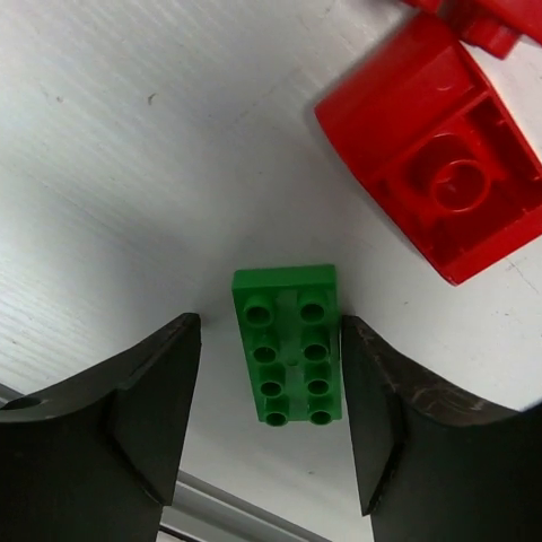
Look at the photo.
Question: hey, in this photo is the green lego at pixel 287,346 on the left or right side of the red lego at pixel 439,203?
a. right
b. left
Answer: b. left

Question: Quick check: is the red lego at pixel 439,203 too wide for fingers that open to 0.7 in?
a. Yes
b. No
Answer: a. Yes

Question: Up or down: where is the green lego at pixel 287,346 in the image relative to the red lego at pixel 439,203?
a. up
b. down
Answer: b. down

